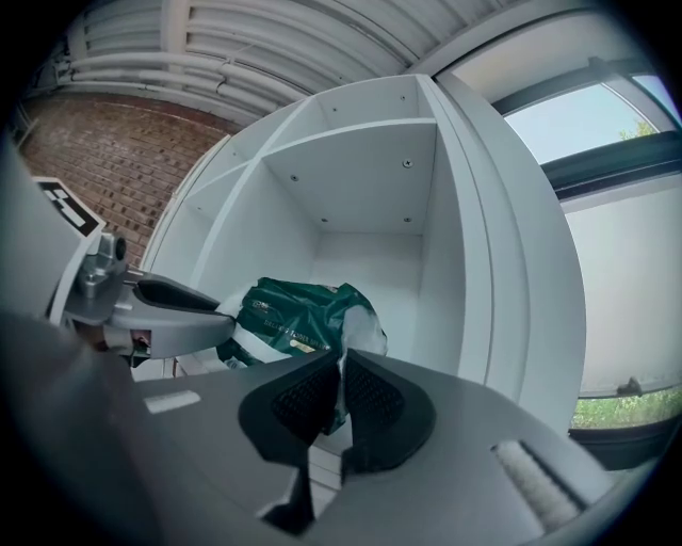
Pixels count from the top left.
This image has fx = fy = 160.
Q: Tell me how far into the scene the spot at [482, 181] sits, measured from the camera. Measure in cm. Use a full sentence.
A: The picture puts the spot at [482, 181] at a depth of 8.6 cm.
Q: Depth-wise, the spot at [482, 316] or the spot at [439, 189]: which comes first? Use a full sentence.
A: Between the spot at [482, 316] and the spot at [439, 189], the lens is nearest to the spot at [482, 316].
Q: Could you check which is nearer to the camera, the spot at [419, 240] or the spot at [315, 179]? Use a full sentence.
A: Comparing the spot at [419, 240] and the spot at [315, 179], the smaller distance from the camera belongs to the spot at [315, 179].
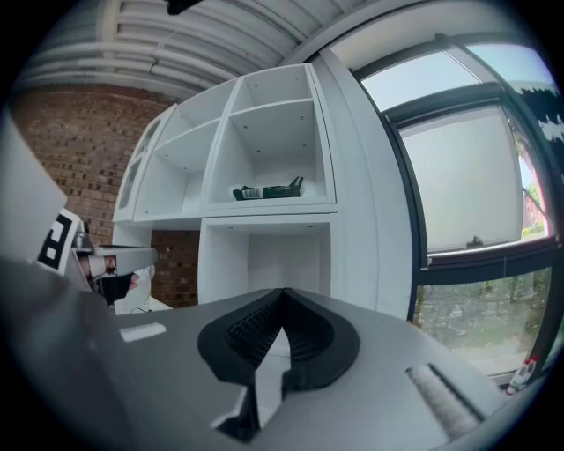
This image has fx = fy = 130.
Q: Tell me how far into the scene the spot at [166, 202] sits, measured from the camera. Measure in cm. Use a full sentence.
A: The picture puts the spot at [166, 202] at a depth of 50.3 cm.
Q: Depth-wise, the spot at [345, 113] or the spot at [389, 201]: which comes first? Use a full sentence.
A: Between the spot at [345, 113] and the spot at [389, 201], the lens is nearest to the spot at [389, 201].
Q: Could you check which is nearer to the camera, the spot at [275, 218] or the spot at [370, 284]? Use a full sentence.
A: Comparing the spot at [275, 218] and the spot at [370, 284], the smaller distance from the camera belongs to the spot at [275, 218].
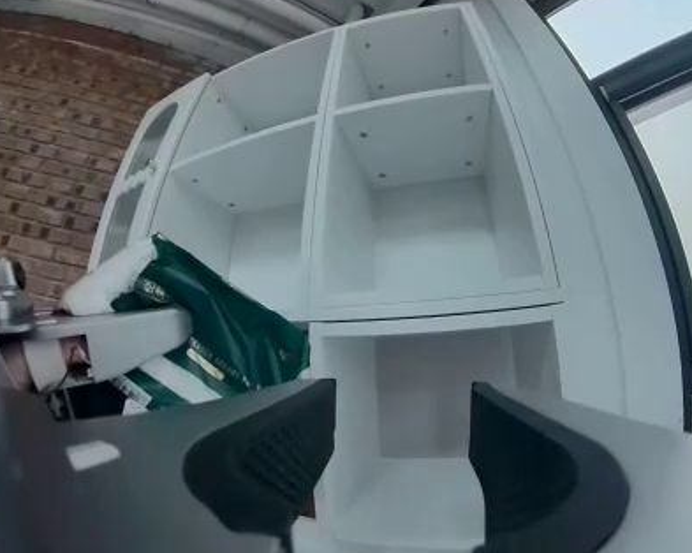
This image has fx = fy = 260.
Q: Tell me how far into the scene the spot at [522, 51] sits, measured from the camera. Measure in cm. Use a full sentence.
A: The picture puts the spot at [522, 51] at a depth of 45.6 cm.
Q: Depth-wise, the spot at [550, 363] or the spot at [224, 99]: which comes first? Use a full sentence.
A: Between the spot at [550, 363] and the spot at [224, 99], the lens is nearest to the spot at [550, 363].
Q: Could you check which is nearer to the camera, the spot at [546, 205] or the spot at [344, 361]? Use a full sentence.
A: Comparing the spot at [546, 205] and the spot at [344, 361], the smaller distance from the camera belongs to the spot at [546, 205].
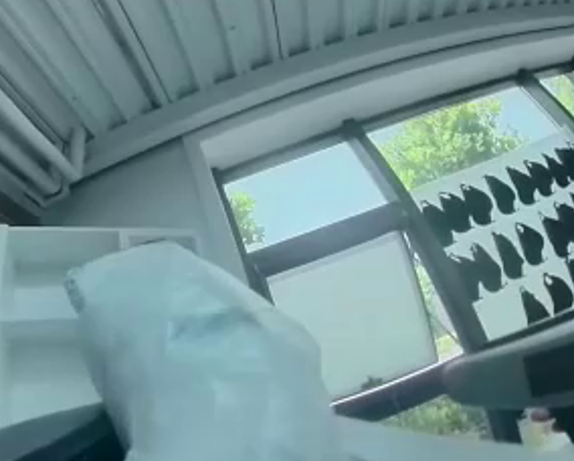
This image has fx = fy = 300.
Q: Tell me how far into the scene the spot at [433, 312] sits, measured from the camera. Measure in cm. Use a full sentence.
A: The picture puts the spot at [433, 312] at a depth of 170.0 cm.
Q: Depth-wise, the spot at [395, 100] or the spot at [314, 77]: which comes first? Use a full sentence.
A: Between the spot at [395, 100] and the spot at [314, 77], the lens is nearest to the spot at [314, 77].
Q: Could you check which is nearer to the camera, the spot at [433, 152] or the spot at [195, 7]? Use a full sentence.
A: Comparing the spot at [433, 152] and the spot at [195, 7], the smaller distance from the camera belongs to the spot at [195, 7].
